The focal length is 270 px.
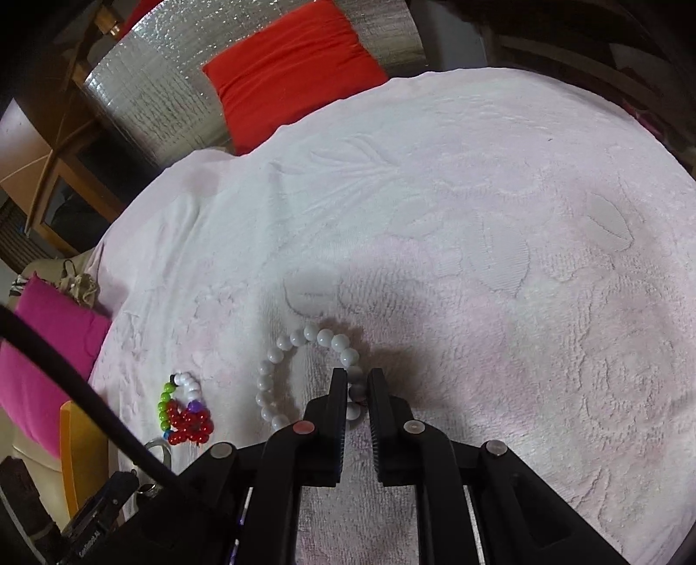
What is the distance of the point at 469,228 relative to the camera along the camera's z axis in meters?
0.147

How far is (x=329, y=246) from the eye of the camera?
179mm

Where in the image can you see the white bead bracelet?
[304,373]

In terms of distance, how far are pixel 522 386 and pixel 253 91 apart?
72.3 centimetres

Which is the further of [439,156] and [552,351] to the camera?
[439,156]

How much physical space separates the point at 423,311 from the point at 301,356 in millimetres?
72

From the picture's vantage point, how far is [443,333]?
0.126 meters

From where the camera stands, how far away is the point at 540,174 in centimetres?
14.7

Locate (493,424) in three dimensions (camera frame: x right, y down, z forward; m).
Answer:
(0.062, 0.053, 0.098)

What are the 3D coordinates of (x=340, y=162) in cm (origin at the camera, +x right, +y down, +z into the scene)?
(-1.2, -14.4, 24.0)

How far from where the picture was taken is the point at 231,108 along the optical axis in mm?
479

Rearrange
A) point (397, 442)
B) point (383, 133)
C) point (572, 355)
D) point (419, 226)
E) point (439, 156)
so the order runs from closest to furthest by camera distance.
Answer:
point (397, 442)
point (572, 355)
point (419, 226)
point (439, 156)
point (383, 133)

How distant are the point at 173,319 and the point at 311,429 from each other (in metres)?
0.234

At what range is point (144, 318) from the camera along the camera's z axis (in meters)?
0.276

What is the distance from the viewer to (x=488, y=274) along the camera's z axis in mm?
131

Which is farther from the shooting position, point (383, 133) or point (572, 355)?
point (383, 133)

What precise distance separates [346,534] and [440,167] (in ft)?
0.811

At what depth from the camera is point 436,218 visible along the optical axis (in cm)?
15.8

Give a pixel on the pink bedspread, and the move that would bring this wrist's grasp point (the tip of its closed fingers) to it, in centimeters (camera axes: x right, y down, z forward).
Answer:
(478, 217), offset (7.8, -9.2, 1.9)
